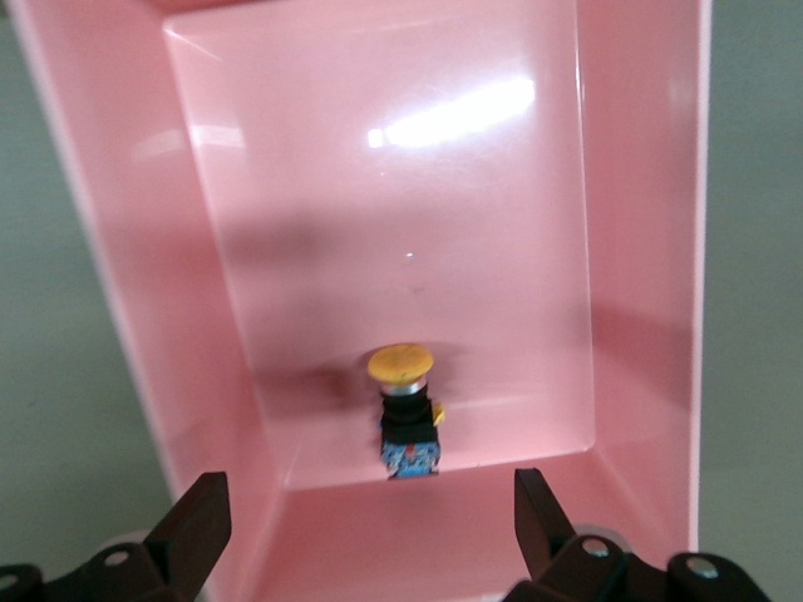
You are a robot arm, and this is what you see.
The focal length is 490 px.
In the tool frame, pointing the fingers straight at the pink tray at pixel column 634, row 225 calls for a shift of 12.5 cm to the right and 8.9 cm up.
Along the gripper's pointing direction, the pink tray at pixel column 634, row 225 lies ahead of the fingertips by 8.5 cm.
